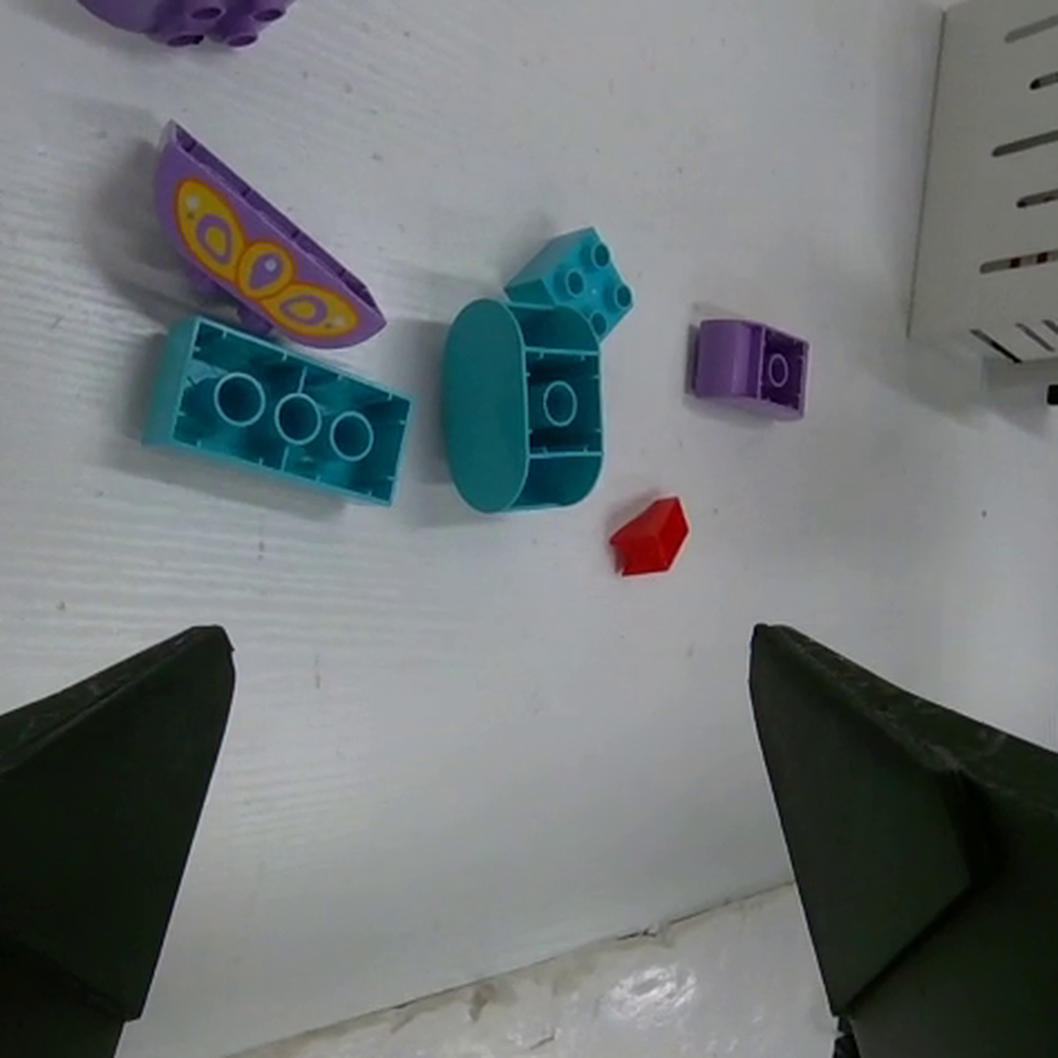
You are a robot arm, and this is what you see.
Operator: Looking from the bottom of the picture upward, is the purple brick at (752, 367) seen earlier than the red lego at (649, 542)?
(A) no
(B) yes
Robot: (A)
Operator: Does moving the purple brick at (752, 367) to the image centre require decreasing its x-coordinate?
(A) yes
(B) no
Robot: (A)
Operator: Reading the photo row by row from the bottom, which of the red lego at (649, 542) or the purple brick at (752, 367) would you reach first?
(A) the purple brick
(B) the red lego
Robot: (B)
